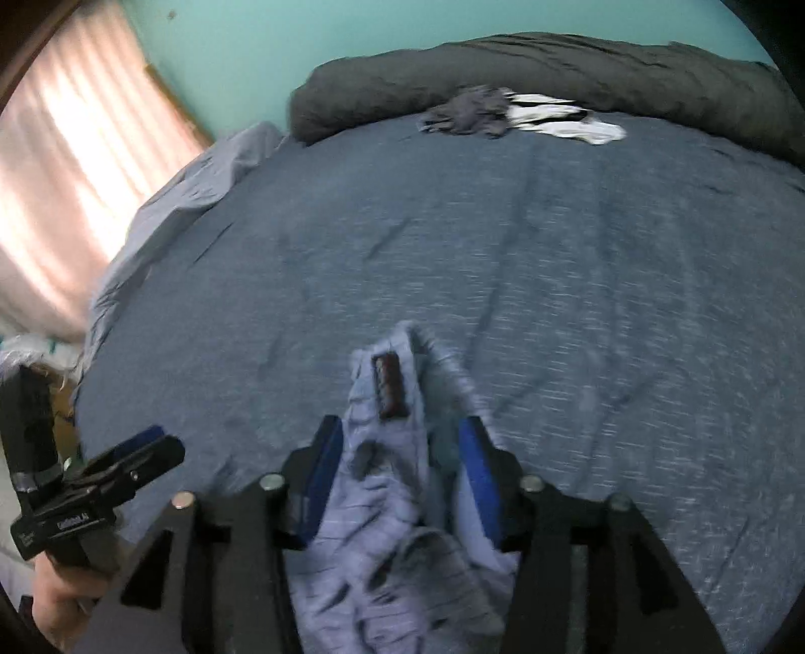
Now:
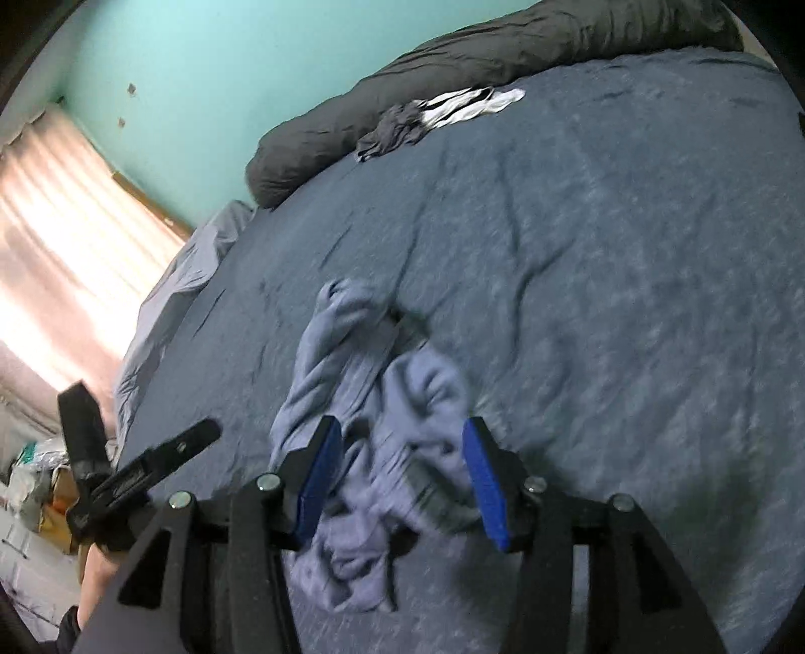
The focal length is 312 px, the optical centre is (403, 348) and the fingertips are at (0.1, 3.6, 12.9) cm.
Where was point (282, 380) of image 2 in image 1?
[303, 391]
